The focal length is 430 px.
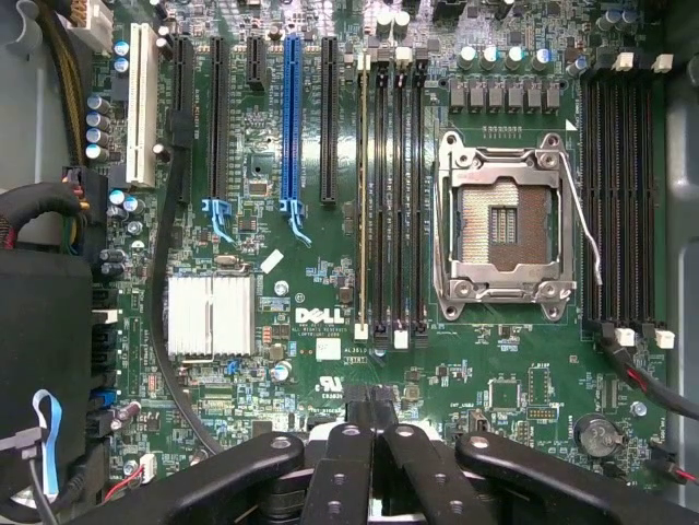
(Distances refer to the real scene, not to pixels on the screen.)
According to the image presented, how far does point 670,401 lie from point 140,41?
0.312m

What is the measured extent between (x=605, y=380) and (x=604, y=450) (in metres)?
0.036

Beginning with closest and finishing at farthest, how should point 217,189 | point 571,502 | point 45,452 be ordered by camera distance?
point 571,502, point 45,452, point 217,189

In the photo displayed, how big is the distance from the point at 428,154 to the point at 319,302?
3.98 inches

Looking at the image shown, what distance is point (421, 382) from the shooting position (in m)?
0.235

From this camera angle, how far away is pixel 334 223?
23.8 centimetres

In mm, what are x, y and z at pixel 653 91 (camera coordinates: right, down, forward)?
(171, -99, 237)

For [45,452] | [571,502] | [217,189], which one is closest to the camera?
[571,502]

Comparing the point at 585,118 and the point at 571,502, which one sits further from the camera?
the point at 585,118

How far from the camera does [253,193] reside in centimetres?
23.8

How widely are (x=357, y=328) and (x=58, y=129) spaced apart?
0.190 m

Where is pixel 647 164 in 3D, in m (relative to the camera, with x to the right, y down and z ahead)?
(0.164, -0.057, 0.234)

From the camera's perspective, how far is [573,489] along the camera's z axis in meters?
0.084

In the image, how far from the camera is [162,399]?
0.776ft

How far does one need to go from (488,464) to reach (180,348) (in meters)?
0.179

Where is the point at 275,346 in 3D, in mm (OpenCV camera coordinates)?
(-40, 43, 235)

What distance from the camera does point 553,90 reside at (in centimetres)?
23.2

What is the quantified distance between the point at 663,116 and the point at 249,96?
232mm

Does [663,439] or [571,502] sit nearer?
[571,502]

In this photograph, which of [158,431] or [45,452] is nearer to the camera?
[45,452]

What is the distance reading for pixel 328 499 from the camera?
7.7 centimetres

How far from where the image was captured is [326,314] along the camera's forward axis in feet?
0.775

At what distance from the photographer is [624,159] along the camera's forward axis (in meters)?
0.233
